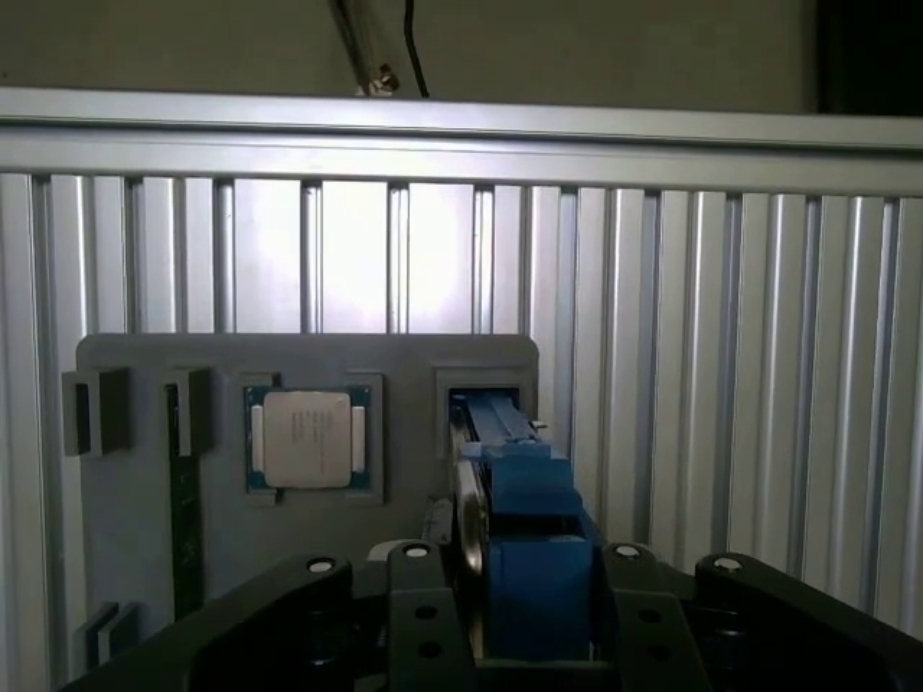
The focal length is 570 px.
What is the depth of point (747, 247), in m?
0.28
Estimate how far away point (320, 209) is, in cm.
26.2
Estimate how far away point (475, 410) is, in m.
0.22
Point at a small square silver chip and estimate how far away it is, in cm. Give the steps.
Pixel: (306, 424)
Endpoints: (307, 391), (307, 488)
Span in pixels = 488 - 391 = 97 px
True span ~ 4.3 cm
Distance from the camera = focal length * true span / span in pixels = 570 * 4.3 / 97 = 25.3 cm
